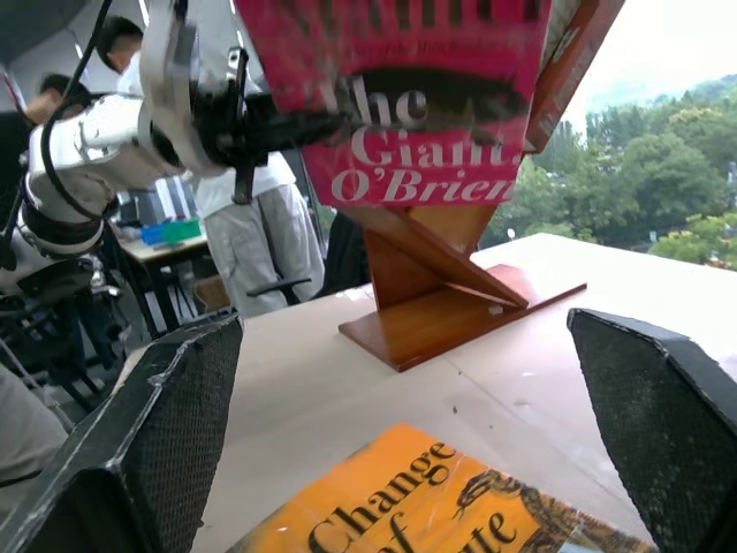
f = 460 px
The camera's distance to the table near (311, 398) comes out to 18 in.
The camera's distance to pixel (40, 188) comes out to 14 in.
The camera's distance to pixel (332, 91) comes out to 11 in.
